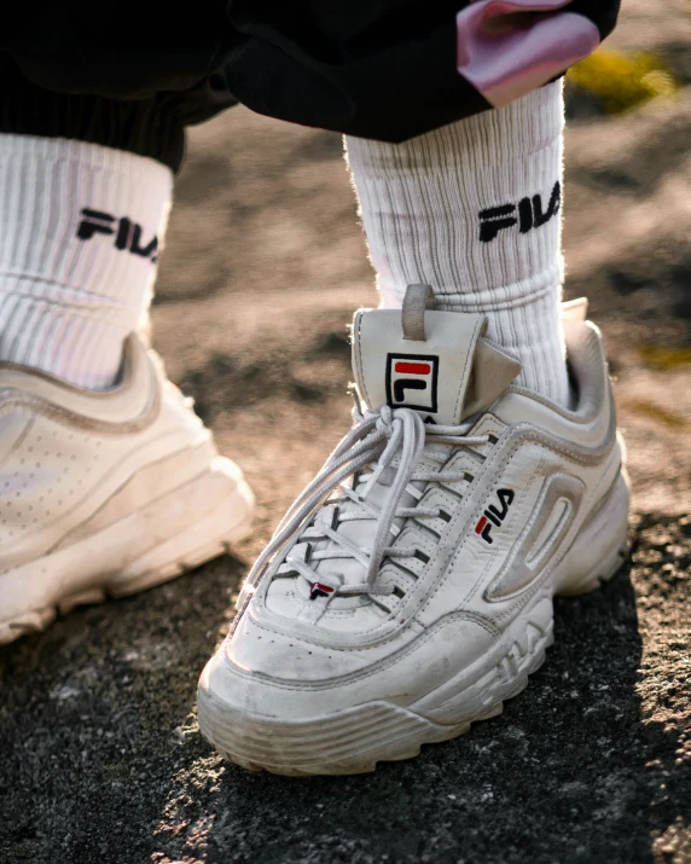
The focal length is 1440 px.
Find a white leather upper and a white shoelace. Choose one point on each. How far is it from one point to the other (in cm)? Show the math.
White leather upper: pixel (451, 546), depth ≈ 57.5 cm
White shoelace: pixel (332, 476), depth ≈ 59.5 cm
Offset in the image plane ≈ 5.5 cm
Depth offset = 59.5 - 57.5 = 2.0 cm
Straight-line distance = sqrt(offset in the image plane^2 + depth offset^2) = sqrt(5.5^2 + 2.0^2) = 5.9 cm
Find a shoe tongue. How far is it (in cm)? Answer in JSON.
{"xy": [428, 360], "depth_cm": 57.8}
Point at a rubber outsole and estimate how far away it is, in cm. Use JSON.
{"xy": [408, 724], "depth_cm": 55.3}
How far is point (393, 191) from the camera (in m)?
0.574
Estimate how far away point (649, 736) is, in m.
0.548
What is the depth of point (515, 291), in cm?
59.3
